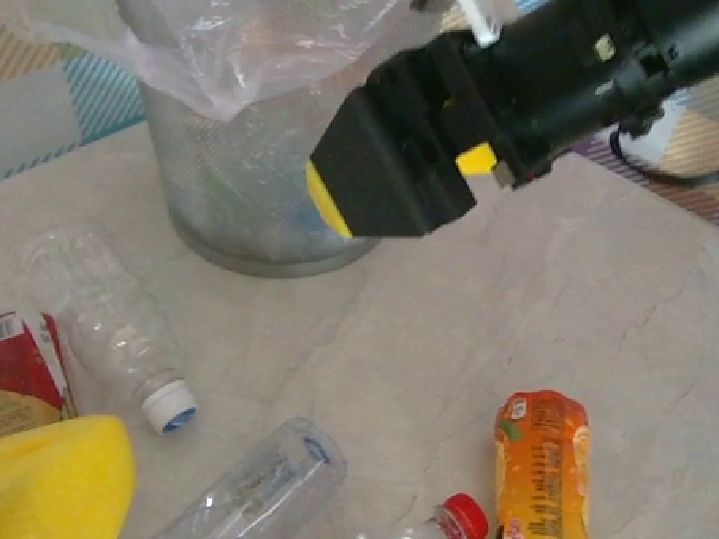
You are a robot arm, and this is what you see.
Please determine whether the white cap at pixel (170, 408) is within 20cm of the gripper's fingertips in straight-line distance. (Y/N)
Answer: N.
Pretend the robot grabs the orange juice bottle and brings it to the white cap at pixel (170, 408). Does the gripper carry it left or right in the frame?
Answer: Left.
